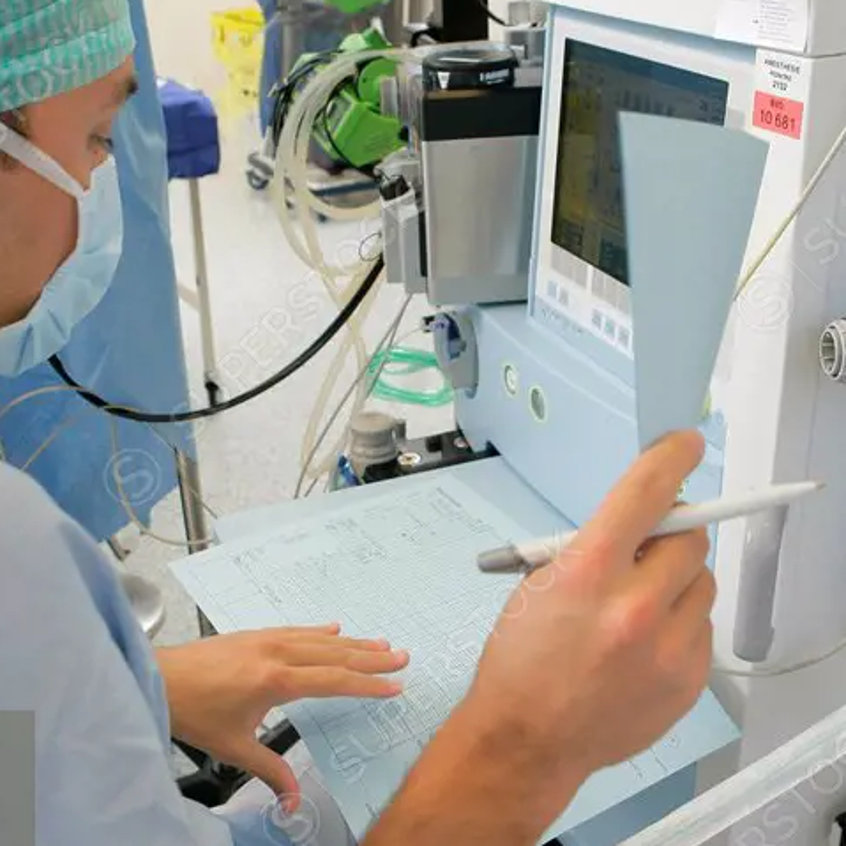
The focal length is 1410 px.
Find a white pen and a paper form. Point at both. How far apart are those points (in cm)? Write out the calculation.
White pen: pixel (666, 525), depth ≈ 52.6 cm
Paper form: pixel (417, 613), depth ≈ 80.8 cm
Offset across the image ≈ 12.3 cm
Depth offset = 80.8 - 52.6 = 28.2 cm
Straight-line distance = sqrt(offset across the image^2 + depth offset^2) = sqrt(12.3^2 + 28.2^2) = 30.8 cm
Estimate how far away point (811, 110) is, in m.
0.623
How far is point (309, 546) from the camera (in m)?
0.882
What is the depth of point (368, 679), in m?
0.722
